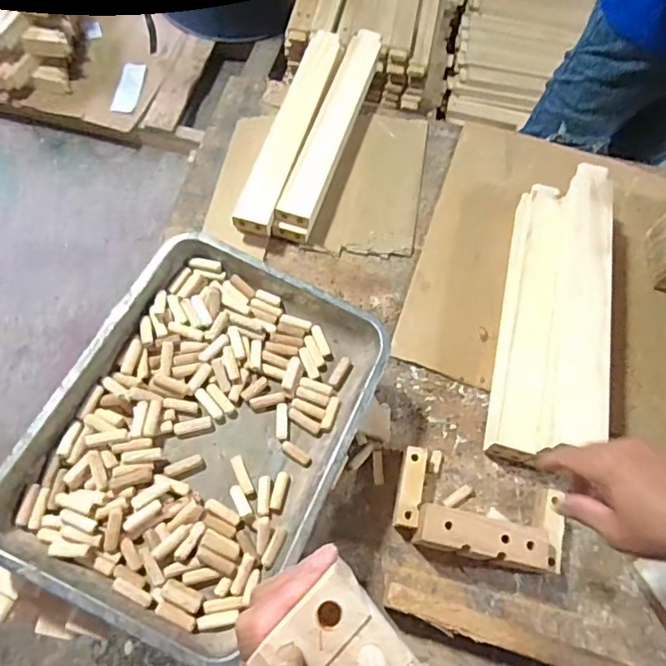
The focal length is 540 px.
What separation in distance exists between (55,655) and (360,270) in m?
1.088

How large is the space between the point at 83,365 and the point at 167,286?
0.426ft

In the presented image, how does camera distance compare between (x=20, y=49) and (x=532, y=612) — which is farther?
(x=20, y=49)

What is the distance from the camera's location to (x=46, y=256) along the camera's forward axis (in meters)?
1.577

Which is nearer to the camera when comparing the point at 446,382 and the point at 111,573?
the point at 111,573

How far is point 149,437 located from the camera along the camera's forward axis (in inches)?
22.34

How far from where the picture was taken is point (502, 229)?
844 millimetres

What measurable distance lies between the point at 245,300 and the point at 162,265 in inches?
4.06

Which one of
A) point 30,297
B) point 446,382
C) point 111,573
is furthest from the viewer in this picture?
point 30,297

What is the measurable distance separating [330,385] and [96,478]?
263 millimetres

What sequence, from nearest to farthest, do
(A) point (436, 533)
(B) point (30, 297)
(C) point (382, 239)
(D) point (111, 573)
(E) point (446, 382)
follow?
(D) point (111, 573)
(A) point (436, 533)
(E) point (446, 382)
(C) point (382, 239)
(B) point (30, 297)

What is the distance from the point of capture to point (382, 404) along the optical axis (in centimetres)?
71.6

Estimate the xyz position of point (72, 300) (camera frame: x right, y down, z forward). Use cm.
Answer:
(-74.0, -9.1, 153.0)

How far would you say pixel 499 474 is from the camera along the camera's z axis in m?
0.694

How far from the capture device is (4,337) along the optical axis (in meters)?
1.445

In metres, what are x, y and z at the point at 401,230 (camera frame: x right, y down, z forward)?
(0.107, -0.160, 0.835)

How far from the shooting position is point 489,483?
2.259ft

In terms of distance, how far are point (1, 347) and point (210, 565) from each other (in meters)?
1.193

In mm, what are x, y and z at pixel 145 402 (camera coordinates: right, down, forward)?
(-202, 75, 579)

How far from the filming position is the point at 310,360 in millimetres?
638

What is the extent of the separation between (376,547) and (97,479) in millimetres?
327

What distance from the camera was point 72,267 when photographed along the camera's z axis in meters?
1.576

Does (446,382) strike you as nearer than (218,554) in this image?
No
